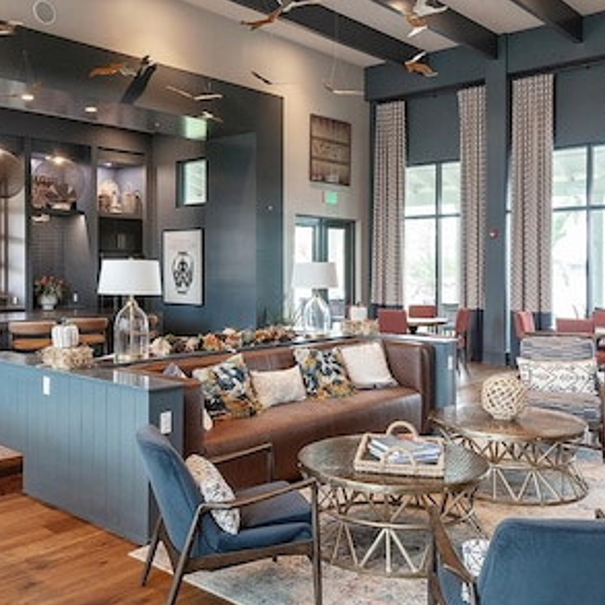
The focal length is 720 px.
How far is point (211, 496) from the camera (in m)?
3.010
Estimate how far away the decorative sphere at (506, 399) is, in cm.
450.4
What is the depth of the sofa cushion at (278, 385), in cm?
510.9
